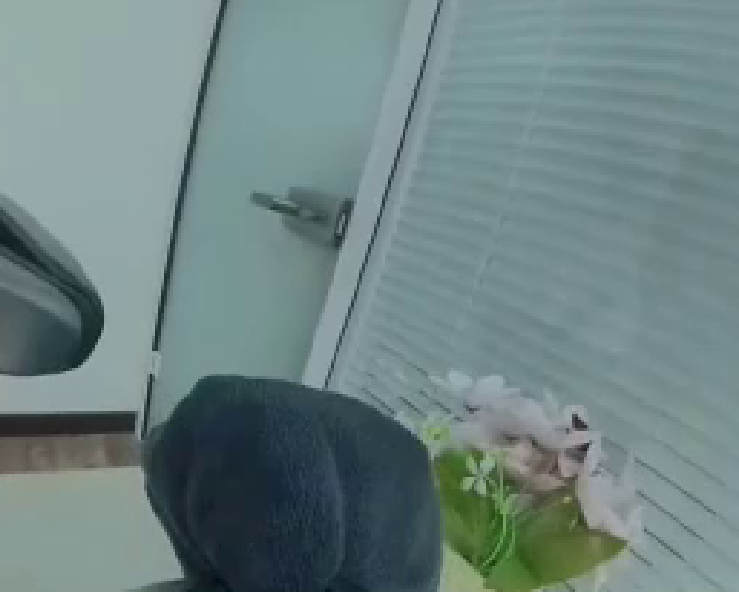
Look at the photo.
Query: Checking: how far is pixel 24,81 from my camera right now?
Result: 0.921 metres
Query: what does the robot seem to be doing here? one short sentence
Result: it seems to be handling a dark piece of cloth.
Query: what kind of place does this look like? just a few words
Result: an indoor room, maybe an office
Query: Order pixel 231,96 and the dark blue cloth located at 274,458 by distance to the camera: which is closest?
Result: the dark blue cloth located at 274,458
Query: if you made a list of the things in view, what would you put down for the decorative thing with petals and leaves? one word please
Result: flowers
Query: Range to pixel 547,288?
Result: 0.419 metres
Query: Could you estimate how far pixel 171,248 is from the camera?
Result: 1.326 metres
